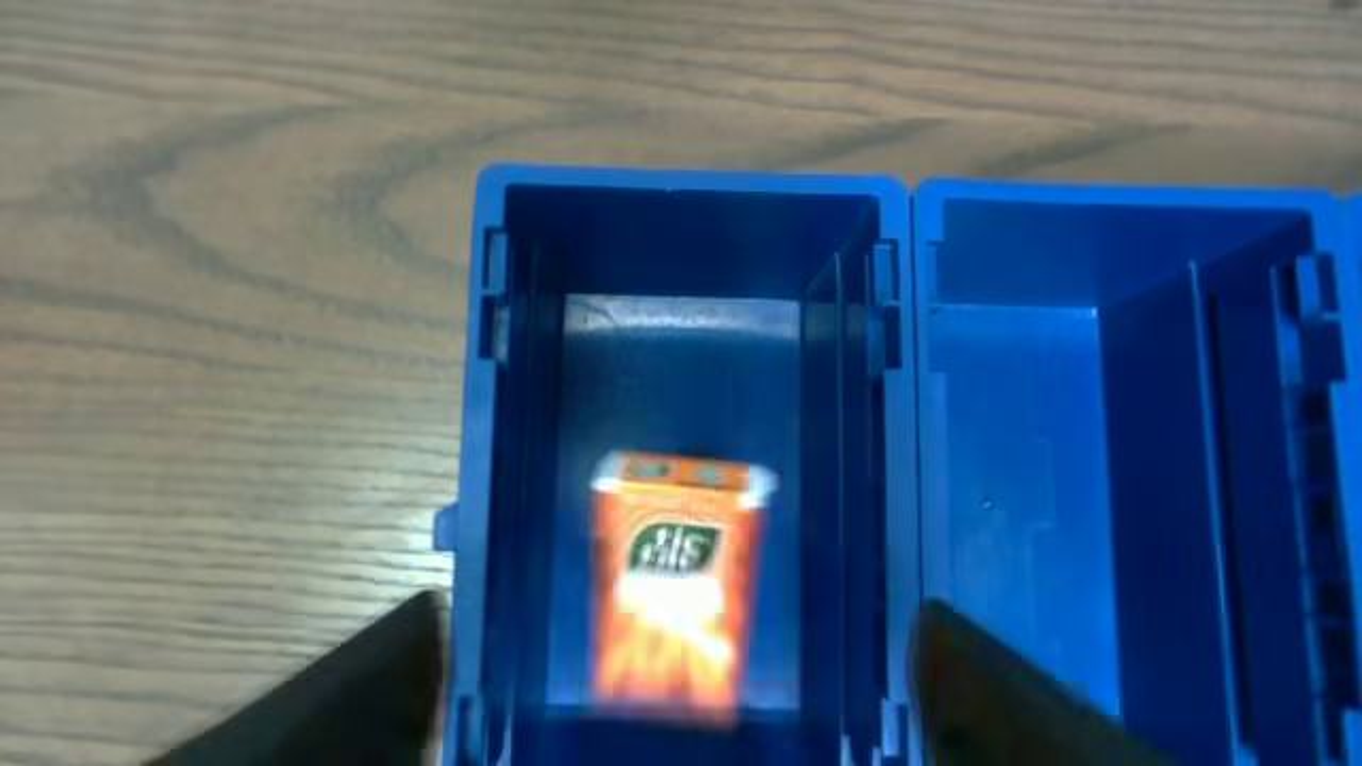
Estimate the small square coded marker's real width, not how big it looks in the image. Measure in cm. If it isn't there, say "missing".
missing

Hey, how wide's the orange candy box? Measure in cm. If it isn't there, say "missing".
4.4 cm

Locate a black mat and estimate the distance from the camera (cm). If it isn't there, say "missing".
missing

